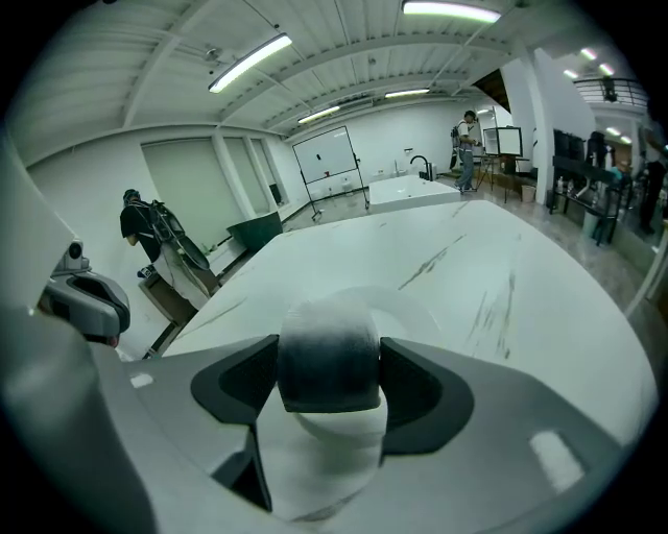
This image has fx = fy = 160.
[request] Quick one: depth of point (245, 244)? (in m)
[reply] 2.86 meters
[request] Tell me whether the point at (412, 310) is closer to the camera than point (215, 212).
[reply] yes
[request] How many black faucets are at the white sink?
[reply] One.
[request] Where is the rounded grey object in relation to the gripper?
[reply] It is between the gripper's two dark jaws.
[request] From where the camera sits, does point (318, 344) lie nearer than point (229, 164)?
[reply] yes
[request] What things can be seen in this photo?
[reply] A gripper holding a rounded object, a white marbled table, a sink with a black faucet, a whiteboard, people and ceiling lights.
